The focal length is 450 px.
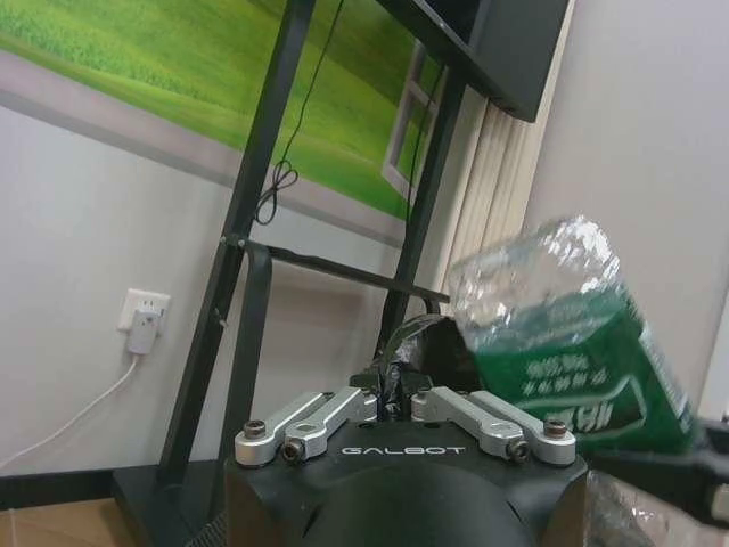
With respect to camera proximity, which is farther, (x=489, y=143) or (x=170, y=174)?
(x=489, y=143)

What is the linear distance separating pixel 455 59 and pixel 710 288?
2.889 feet

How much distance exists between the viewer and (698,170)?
1220 millimetres

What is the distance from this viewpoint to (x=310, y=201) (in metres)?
1.136

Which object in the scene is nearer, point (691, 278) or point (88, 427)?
point (88, 427)

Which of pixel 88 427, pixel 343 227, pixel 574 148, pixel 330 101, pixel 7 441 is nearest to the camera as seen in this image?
pixel 7 441

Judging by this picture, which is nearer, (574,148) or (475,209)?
(475,209)

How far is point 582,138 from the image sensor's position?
146.6 centimetres

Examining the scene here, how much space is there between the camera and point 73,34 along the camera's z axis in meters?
0.768

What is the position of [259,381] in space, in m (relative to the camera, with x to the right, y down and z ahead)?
(-0.269, 0.253, 1.120)

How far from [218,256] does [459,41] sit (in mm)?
733

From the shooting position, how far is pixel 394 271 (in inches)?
54.21

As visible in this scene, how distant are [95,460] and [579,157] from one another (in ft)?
5.141

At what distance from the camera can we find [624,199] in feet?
4.399

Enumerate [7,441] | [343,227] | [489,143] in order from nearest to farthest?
1. [7,441]
2. [343,227]
3. [489,143]

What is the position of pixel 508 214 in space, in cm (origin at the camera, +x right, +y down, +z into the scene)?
(46.0, -21.1, 145.2)

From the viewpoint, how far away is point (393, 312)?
1.239 meters

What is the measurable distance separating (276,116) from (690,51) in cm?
123.8

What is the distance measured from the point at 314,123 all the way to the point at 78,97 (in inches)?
19.81

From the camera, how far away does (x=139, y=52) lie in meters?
0.837

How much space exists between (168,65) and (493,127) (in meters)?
0.901

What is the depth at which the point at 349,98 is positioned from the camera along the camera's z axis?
1.159 metres

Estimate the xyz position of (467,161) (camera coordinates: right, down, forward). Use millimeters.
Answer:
(293, -344, 1299)
